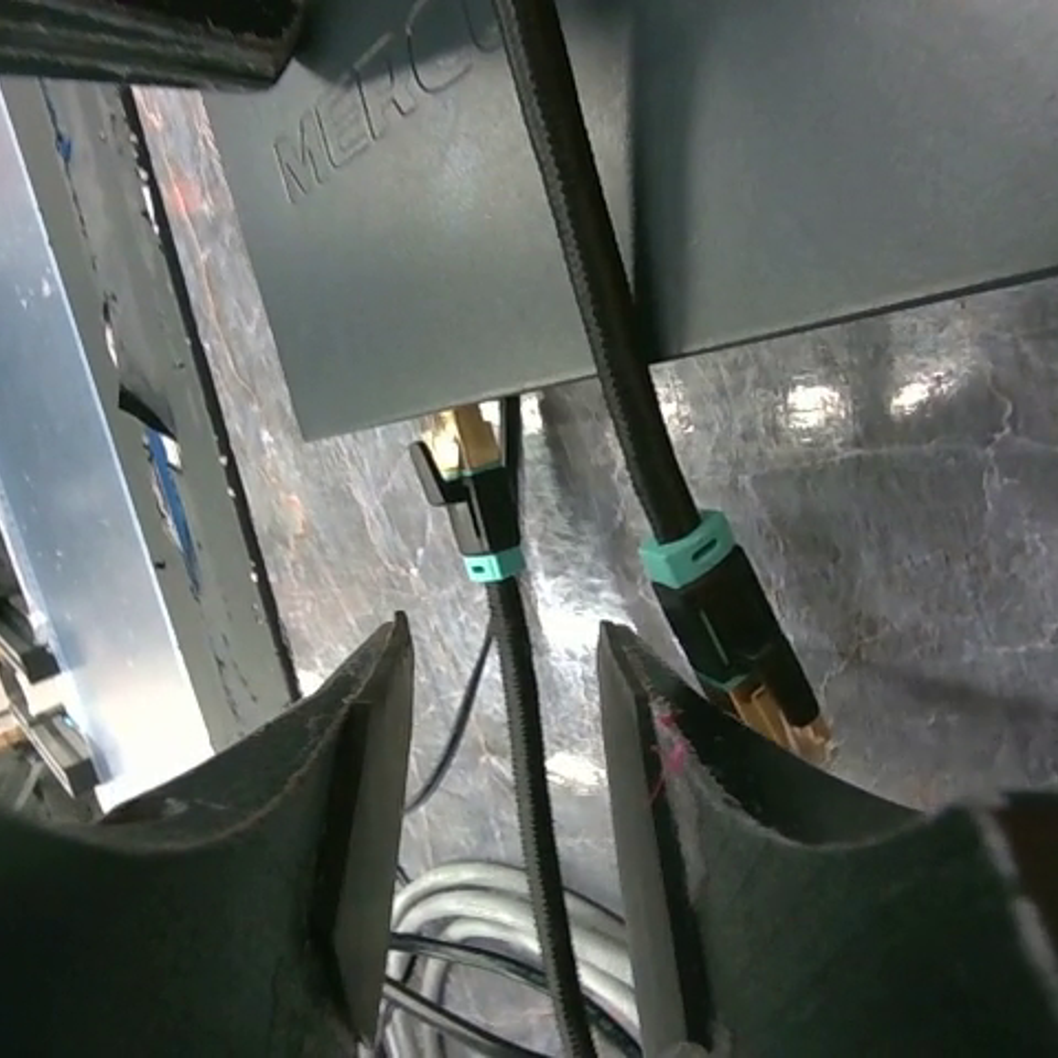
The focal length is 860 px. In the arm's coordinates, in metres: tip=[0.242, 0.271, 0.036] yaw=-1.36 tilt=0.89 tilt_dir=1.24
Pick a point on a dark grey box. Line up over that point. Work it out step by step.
Dark grey box: at (832, 159)
Going straight down, the gripper lands at: (618, 590)
Error right in the image ≈ 0.048 m
Error up in the image ≈ 0.081 m
Image right, in the arm's axes = (cos(yaw), sin(yaw)) = (cos(-1.36), sin(-1.36)) = (0.209, -0.978)
Image up, in the arm's axes = (-sin(yaw), cos(yaw)) = (0.978, 0.209)
Move = error right × image right + error up × image up = 0.048 × (0.209, -0.978) + 0.081 × (0.978, 0.209) = (0.089, -0.030) m
Goal = tip + move = (0.242, 0.271) + (0.089, -0.030) = (0.331, 0.241) m
Distance to move = √(0.089² + (-0.030)²) = 0.094 m
Lined up before the move (within 0.02 m)? 0.094 ≥ 0.02, so no
